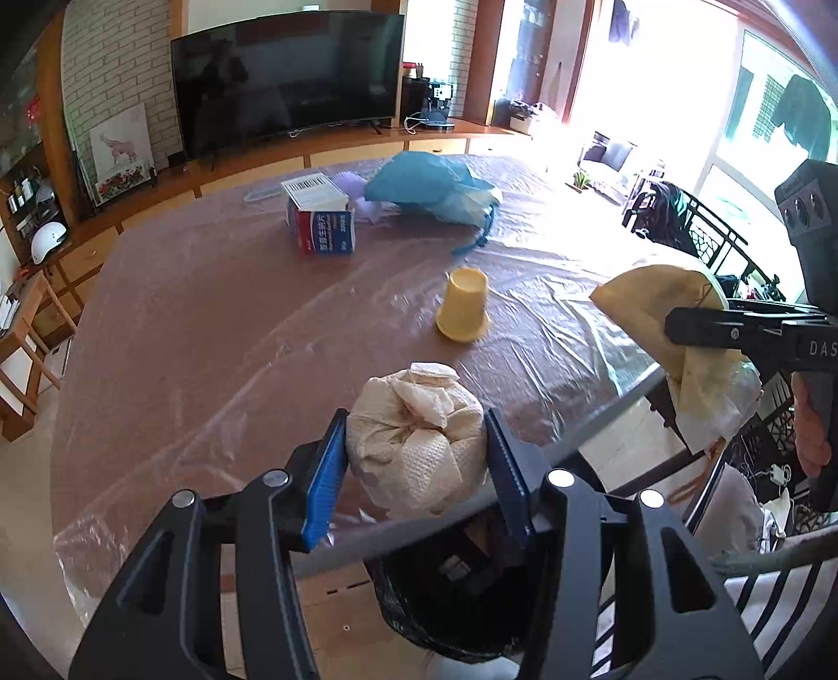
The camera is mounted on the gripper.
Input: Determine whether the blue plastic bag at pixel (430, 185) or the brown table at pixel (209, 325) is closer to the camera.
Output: the brown table
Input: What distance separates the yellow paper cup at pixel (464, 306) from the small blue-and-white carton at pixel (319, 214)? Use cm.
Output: 14.0 cm
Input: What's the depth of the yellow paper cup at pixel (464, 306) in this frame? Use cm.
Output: 18.7 cm
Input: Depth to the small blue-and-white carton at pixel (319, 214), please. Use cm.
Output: 23.3 cm
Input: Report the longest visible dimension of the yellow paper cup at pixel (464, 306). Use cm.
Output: 4.7 cm
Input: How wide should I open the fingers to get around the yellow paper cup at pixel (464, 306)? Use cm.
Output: 2.9 cm
